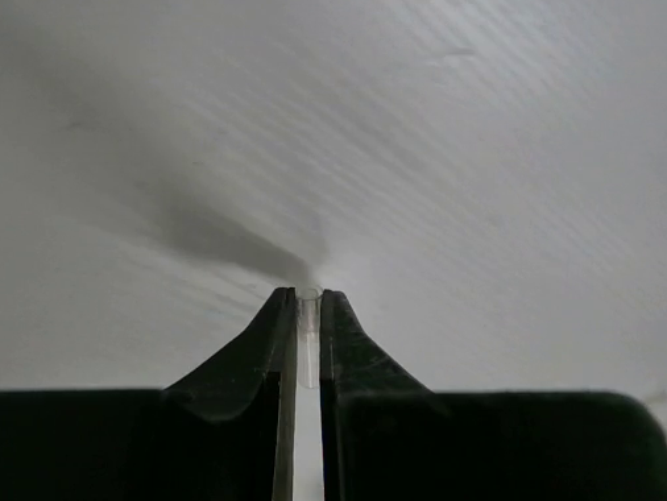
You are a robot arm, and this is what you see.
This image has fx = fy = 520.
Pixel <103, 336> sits one hundred fifty-six millimetres from the camera.
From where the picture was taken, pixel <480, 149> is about one hundred fifty-two millimetres away.
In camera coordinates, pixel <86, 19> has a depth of one hundred fourteen millimetres.
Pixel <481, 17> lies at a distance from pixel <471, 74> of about fourteen millimetres.
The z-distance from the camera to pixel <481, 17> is one hundred thirty-three millimetres.
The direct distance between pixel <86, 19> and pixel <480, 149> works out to one hundred eight millimetres.
